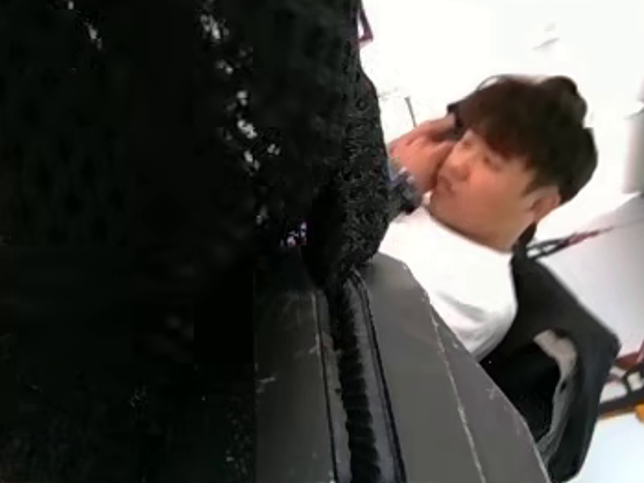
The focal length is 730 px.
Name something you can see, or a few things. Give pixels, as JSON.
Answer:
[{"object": "mesh fabric", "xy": [15, 106]}]

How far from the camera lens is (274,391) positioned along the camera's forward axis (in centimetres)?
6.5

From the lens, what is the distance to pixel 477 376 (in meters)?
0.072

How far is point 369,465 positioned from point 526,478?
0.53 inches

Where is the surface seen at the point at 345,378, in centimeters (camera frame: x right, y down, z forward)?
(0.2, 1.3, 7.0)

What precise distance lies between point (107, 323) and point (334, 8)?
0.042 metres

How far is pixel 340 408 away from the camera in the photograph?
2.54 inches

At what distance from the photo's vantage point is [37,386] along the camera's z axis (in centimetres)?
8.4

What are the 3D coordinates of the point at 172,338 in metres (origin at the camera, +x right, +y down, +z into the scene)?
(-0.017, 0.011, 0.082)

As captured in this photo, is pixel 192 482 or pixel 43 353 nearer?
pixel 192 482

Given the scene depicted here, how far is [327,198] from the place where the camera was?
81 millimetres

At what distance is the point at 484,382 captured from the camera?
2.82 inches

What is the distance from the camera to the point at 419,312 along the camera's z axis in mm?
76

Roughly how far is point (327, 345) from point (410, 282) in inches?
0.59

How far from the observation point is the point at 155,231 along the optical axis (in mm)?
74
